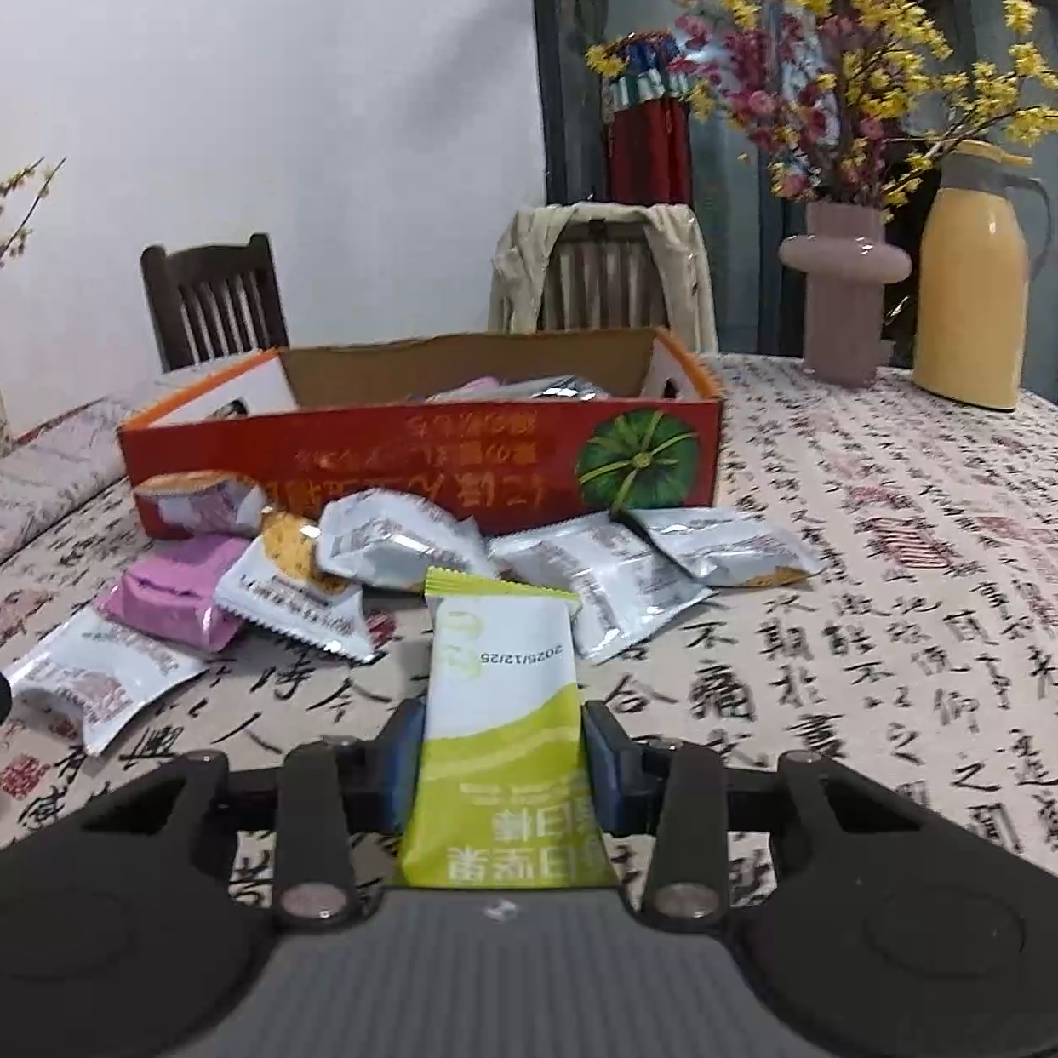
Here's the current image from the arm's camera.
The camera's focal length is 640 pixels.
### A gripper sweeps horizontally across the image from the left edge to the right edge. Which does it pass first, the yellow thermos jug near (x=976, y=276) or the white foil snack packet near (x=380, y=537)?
the white foil snack packet

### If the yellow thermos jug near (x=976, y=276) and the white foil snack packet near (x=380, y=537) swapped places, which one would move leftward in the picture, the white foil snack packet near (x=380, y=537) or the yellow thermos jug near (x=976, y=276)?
the yellow thermos jug

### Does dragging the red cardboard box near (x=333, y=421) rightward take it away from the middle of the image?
no

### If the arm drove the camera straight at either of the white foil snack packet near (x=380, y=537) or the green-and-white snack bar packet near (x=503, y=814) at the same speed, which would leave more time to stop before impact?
the white foil snack packet

